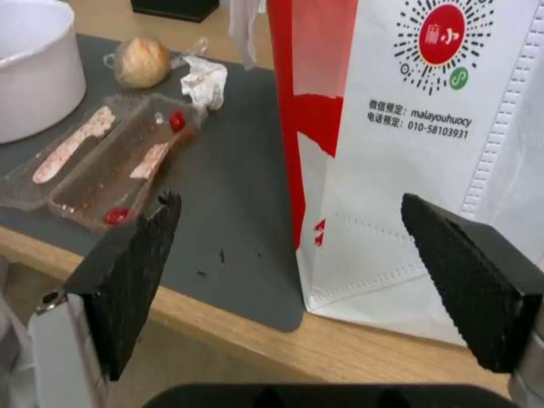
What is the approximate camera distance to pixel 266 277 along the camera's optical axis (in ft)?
0.949

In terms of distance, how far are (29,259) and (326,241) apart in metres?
0.329

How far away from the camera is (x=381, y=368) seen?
244 millimetres

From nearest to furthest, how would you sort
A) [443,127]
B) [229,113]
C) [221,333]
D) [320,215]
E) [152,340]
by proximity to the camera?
1. [443,127]
2. [320,215]
3. [221,333]
4. [229,113]
5. [152,340]

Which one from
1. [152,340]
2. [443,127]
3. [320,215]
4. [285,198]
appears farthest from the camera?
[152,340]

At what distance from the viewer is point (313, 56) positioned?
181 mm

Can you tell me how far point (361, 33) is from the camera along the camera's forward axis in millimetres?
153

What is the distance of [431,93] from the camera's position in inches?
6.19

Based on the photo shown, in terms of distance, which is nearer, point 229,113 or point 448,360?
point 448,360

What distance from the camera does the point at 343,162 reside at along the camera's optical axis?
19.2 cm

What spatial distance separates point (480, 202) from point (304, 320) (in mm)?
161

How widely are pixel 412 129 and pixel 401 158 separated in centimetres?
1.6

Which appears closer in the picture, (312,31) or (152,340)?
(312,31)

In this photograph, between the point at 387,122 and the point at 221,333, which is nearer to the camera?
the point at 387,122

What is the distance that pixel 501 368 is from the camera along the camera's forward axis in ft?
0.253

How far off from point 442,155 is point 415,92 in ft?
0.119

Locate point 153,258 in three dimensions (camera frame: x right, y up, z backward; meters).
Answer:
(-0.042, -0.014, -0.099)

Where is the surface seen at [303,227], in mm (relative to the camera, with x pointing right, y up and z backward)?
(28, -15, -249)

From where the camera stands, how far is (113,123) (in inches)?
16.02

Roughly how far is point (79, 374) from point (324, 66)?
16.7cm

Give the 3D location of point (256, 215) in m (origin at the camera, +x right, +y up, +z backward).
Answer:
(-0.020, -0.009, -0.337)

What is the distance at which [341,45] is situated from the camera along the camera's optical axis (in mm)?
161

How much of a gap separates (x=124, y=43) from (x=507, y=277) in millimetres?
573
